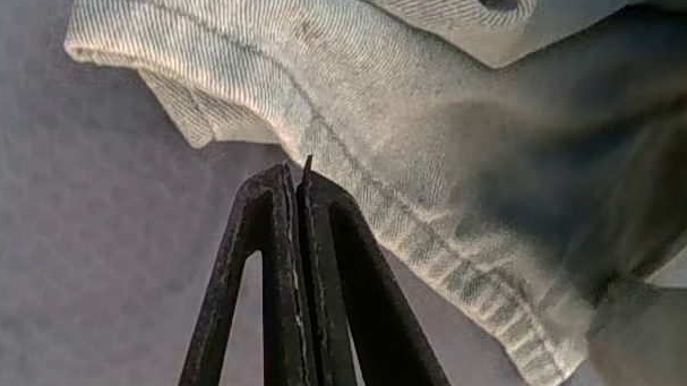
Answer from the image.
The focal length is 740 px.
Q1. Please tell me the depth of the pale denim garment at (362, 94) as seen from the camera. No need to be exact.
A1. 211 mm.

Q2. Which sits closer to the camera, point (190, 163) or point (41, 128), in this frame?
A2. Point (41, 128).

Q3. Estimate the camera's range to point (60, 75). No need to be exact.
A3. 200 mm.

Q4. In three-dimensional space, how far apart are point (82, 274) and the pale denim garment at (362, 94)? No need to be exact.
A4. 101 mm.

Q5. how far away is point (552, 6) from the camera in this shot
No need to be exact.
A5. 242 mm.

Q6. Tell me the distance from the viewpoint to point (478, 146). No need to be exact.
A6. 264 mm.

